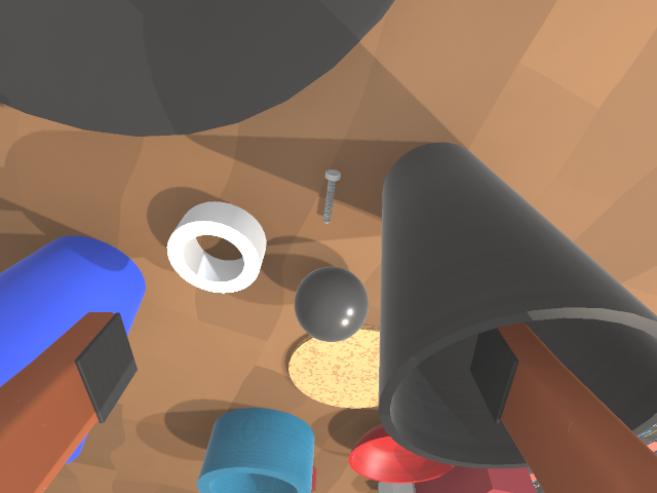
The vector from the coaster seen at <339, 369> to pixel <577, 146> has a length of 20.4 centimetres.
From the viewpoint of this photo, the cup seen at <484, 281> is 7.9 centimetres away.
The coaster seen at <339, 369> is at a depth of 26.9 centimetres.
Looking at the bolt seen at <330, 192> and pixel <402, 265>, the one further back is the bolt seen at <330, 192>.
Between the bowl seen at <391, 460> and pixel <140, 278>, the object deeper in the scene is the bowl seen at <391, 460>.
The front-to-back separation from the ball seen at <331, 304> back to pixel <197, 350> is 8.6 centimetres.
